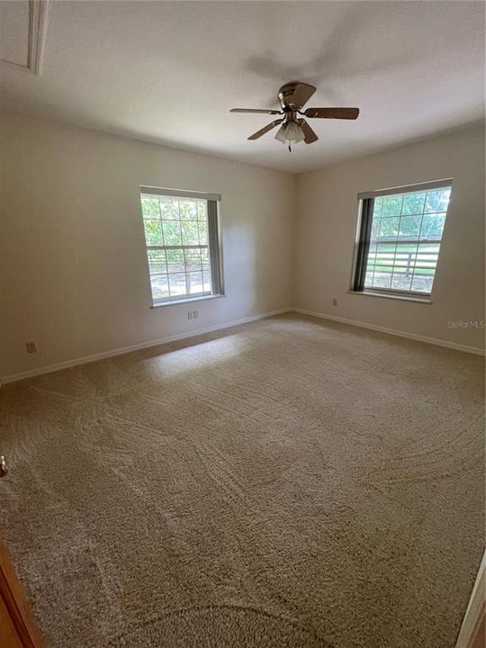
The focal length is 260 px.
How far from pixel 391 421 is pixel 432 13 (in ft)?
8.02

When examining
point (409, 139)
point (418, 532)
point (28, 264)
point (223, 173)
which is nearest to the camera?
point (418, 532)

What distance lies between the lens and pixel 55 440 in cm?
188

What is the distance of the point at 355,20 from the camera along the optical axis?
1394mm

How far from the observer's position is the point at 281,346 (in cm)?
350

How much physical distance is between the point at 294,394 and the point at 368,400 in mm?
628

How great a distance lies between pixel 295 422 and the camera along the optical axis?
2023 millimetres

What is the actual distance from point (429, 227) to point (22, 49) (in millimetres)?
4144

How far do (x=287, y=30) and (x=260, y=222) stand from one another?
114 inches

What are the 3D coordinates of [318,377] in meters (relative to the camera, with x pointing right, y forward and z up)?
(0.76, 2.67, -0.54)

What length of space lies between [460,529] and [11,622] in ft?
5.69

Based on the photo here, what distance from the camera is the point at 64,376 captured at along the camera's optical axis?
278cm

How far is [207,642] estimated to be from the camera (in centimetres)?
92

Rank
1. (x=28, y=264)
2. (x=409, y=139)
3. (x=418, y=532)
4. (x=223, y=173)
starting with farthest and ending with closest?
(x=223, y=173)
(x=409, y=139)
(x=28, y=264)
(x=418, y=532)

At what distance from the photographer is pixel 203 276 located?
4.03m

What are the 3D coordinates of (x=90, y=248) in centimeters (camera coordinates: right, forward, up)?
(-169, 291, 83)

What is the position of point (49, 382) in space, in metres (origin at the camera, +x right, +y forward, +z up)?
(-1.96, 2.68, -0.59)

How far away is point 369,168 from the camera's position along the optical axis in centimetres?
370

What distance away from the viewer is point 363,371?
9.14 ft

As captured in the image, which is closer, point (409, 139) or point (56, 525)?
point (56, 525)

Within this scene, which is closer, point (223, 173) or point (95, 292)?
point (95, 292)

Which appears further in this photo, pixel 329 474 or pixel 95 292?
pixel 95 292

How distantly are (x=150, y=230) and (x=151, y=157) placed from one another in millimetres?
833
